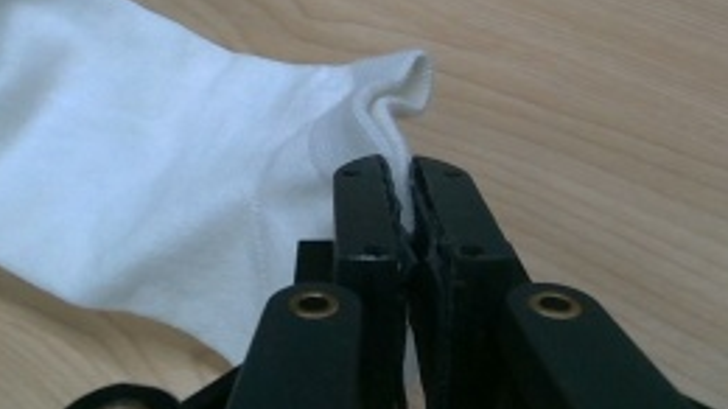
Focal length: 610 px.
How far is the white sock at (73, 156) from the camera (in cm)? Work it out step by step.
Physical span: about 8.0 cm
Edge pixels: (24, 278), (137, 3)
Apparent span = sqrt((137 - 24)^2 + (278 - 3)^2) = 297 px
Depth = focal length * physical span / apparent span = 610 * 8.0 / 297 = 16.4 cm
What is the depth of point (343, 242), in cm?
7.9
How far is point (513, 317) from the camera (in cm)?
6.8
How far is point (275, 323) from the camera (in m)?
0.067
